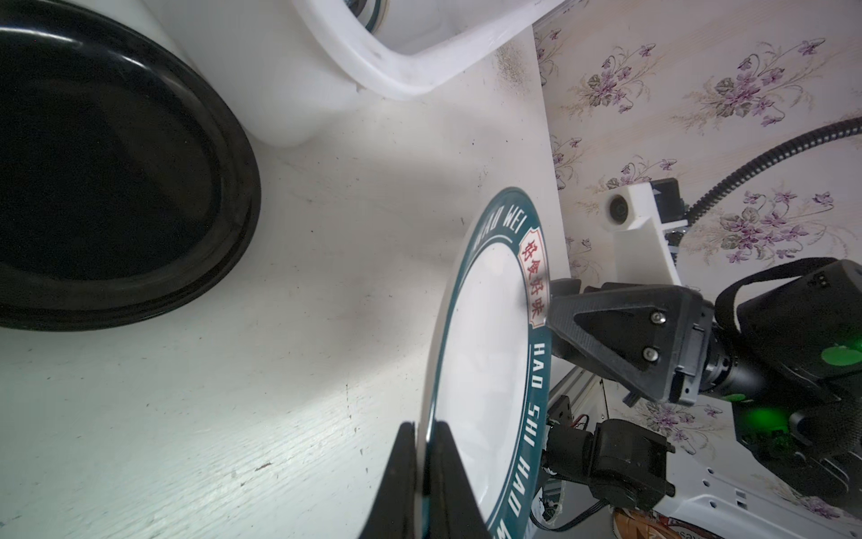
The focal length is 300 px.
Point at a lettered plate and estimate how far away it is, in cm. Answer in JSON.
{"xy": [489, 362], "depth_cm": 17.6}
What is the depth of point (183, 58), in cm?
19.5
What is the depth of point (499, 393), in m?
0.187
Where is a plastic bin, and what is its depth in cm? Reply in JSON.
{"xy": [294, 64], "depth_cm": 14.9}
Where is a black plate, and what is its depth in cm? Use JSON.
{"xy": [130, 180], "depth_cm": 16.8}
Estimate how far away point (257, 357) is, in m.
0.206
